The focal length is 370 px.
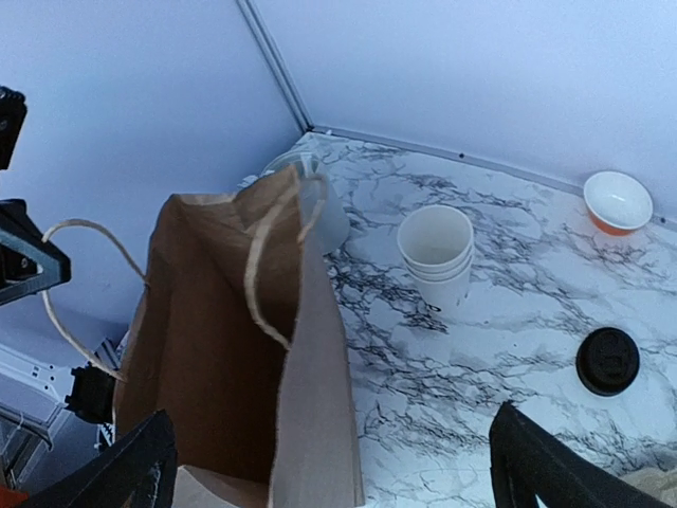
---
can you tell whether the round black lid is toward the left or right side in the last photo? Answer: right
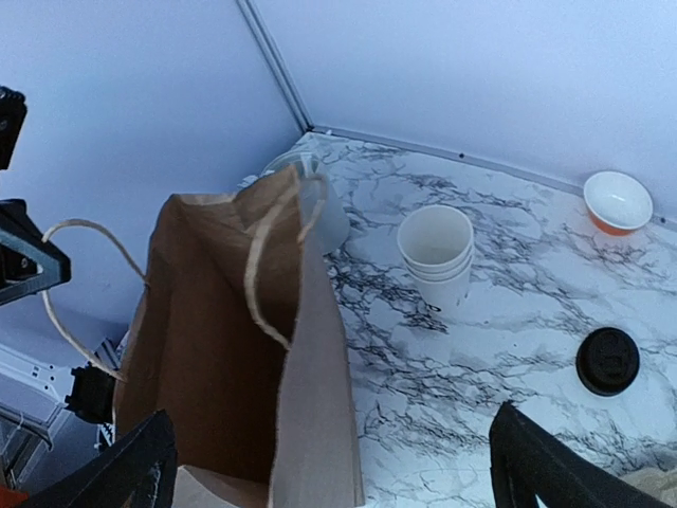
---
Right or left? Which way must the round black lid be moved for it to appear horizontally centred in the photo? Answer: left
